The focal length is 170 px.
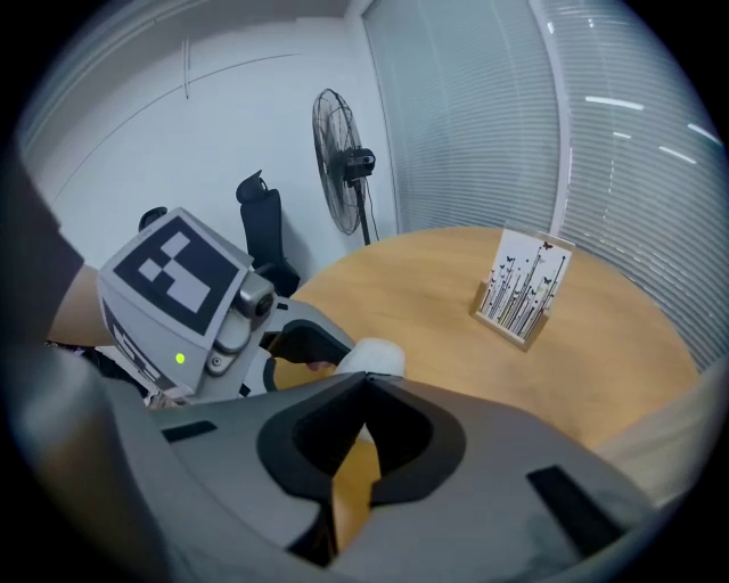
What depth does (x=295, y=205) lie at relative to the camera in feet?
4.098

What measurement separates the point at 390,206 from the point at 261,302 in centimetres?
146.3

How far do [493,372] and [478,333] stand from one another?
64 mm

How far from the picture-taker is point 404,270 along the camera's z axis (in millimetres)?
394

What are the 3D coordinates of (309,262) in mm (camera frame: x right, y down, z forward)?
(-520, -244, 1542)

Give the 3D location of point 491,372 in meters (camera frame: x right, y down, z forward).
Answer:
(0.153, 0.102, 0.168)

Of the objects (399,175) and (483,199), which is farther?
(399,175)

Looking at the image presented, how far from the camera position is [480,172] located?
609mm

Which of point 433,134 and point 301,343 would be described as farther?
point 433,134

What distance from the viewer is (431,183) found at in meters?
0.910

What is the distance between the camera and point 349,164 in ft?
2.553

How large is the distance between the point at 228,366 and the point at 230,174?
5.100 feet

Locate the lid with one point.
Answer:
[375, 359]

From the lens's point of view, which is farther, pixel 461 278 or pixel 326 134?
pixel 326 134

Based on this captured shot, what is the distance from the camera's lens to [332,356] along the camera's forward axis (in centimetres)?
16.9

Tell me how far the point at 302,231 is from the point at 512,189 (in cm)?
142.8

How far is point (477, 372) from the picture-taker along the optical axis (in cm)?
17.3

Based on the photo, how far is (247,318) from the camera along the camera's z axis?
104mm
